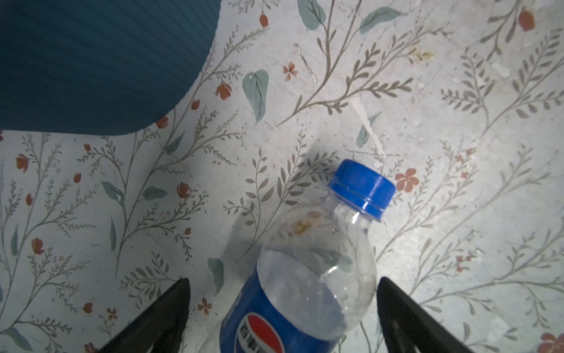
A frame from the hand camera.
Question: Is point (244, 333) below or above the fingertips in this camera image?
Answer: In the camera image, point (244, 333) is below the fingertips.

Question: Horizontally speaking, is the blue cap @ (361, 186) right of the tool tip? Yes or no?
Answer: Yes

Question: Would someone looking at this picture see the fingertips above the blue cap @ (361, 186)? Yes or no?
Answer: No.

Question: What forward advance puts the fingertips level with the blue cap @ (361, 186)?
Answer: Along the tool axis, the blue cap @ (361, 186) sits beyond the tool tip by 2.0 centimetres.

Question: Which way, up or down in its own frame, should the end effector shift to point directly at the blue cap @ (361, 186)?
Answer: In gripper coordinates, the vertical direction toward the blue cap @ (361, 186) is up.

